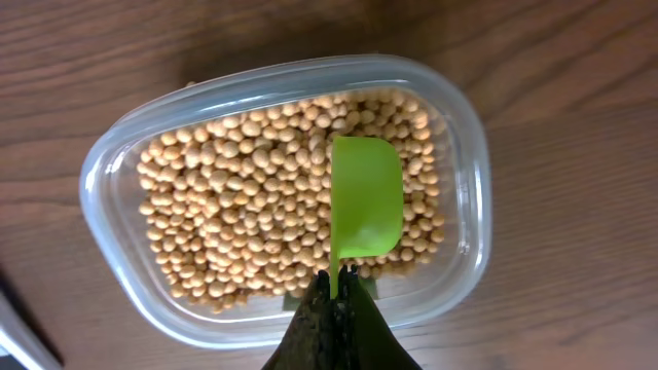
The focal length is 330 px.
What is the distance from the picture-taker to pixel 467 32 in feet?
0.566

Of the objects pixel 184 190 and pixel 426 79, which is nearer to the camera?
pixel 426 79

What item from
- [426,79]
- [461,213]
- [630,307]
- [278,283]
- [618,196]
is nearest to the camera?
[426,79]

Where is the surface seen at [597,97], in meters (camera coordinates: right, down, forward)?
(0.152, -0.048, 0.184)

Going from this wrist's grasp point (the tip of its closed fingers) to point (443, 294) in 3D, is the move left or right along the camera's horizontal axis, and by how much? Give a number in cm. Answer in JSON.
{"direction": "right", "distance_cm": 5.2}

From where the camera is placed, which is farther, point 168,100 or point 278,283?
point 278,283

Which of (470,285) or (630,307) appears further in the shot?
(630,307)

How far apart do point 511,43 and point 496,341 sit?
212 mm

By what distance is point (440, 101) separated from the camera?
116 millimetres

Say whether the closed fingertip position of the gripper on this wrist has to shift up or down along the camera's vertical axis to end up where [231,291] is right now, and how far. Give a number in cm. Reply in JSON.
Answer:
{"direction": "down", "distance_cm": 2.1}

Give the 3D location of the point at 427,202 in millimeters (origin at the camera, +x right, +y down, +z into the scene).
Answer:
(48, 9, 157)

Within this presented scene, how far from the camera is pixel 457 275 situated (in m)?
0.144

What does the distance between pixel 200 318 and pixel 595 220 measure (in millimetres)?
243

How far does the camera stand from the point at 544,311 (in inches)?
9.44

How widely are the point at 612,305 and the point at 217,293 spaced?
0.270 metres

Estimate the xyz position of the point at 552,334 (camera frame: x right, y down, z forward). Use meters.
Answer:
(0.170, 0.114, 0.248)

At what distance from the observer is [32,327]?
26.0 centimetres

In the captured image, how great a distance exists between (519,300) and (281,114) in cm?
21.6

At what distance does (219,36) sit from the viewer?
176mm

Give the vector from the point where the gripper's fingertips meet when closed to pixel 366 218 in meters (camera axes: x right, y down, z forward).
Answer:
(0.013, -0.024, 0.012)

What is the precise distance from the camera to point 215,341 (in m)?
0.162

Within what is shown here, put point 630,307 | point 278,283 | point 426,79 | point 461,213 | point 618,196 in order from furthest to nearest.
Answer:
point 630,307 > point 618,196 > point 278,283 > point 461,213 > point 426,79

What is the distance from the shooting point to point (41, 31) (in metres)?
0.178

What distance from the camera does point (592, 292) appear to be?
0.762 ft

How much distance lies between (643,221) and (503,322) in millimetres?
111

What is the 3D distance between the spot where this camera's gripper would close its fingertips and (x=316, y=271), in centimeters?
7.2
